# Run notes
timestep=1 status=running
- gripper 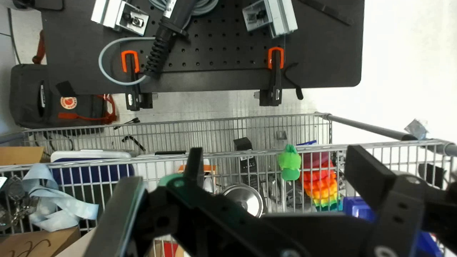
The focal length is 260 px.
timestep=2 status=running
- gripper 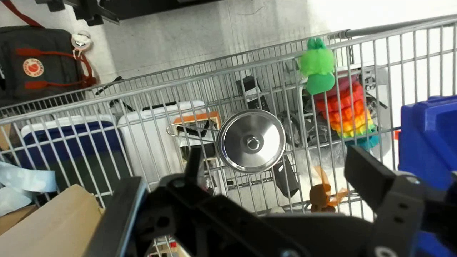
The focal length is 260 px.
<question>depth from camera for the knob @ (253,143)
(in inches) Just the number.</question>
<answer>15.1</answer>
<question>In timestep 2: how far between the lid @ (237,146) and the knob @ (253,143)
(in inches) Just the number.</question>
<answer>0.9</answer>
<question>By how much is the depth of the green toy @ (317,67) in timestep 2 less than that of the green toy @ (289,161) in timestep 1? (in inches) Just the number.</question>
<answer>7.5</answer>
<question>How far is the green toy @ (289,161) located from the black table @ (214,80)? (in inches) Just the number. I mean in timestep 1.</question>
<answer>8.9</answer>
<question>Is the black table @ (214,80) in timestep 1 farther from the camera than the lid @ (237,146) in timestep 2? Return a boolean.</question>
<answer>true</answer>
